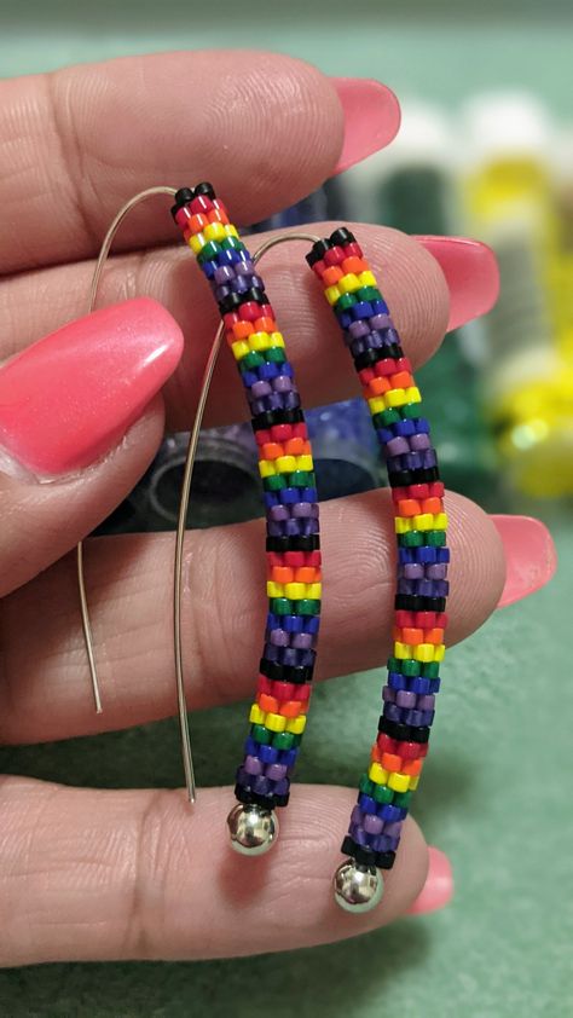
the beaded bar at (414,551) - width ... 5 mm
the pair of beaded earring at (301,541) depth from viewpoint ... 164 mm
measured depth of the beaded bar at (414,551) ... 166 mm
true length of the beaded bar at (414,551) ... 62 mm
